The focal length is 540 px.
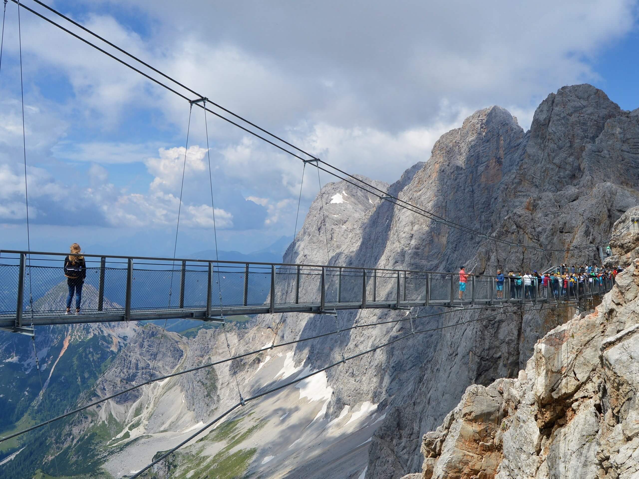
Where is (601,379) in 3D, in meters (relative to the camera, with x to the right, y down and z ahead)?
(5.04, 2.50, 9.59)

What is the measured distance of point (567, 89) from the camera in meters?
51.9

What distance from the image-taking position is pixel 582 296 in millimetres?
23500

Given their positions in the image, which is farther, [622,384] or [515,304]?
[515,304]

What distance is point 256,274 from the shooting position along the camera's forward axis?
13.1 metres

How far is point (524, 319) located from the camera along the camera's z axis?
106 ft

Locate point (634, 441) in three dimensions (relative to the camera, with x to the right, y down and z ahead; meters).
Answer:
(4.72, 3.03, 8.03)

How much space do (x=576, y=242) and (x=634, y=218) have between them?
12.7 meters

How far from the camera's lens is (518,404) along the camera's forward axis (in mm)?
14680

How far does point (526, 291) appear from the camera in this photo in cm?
2225

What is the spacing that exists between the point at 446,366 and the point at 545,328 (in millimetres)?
13060

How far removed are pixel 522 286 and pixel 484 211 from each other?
186 feet

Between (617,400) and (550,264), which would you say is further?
(550,264)

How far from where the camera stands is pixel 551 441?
11.7 meters

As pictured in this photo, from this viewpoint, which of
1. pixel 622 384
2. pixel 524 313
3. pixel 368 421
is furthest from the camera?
pixel 368 421

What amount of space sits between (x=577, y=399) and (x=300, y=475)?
6085 centimetres

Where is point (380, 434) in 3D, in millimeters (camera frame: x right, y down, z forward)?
(5434, 17489, 48156)

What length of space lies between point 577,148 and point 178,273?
44.5m

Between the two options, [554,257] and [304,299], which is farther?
[554,257]

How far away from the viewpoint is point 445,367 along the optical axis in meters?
41.3

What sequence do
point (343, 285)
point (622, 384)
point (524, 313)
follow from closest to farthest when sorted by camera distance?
1. point (622, 384)
2. point (343, 285)
3. point (524, 313)

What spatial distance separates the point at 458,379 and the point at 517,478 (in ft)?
84.3

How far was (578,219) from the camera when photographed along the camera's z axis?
33.6 meters
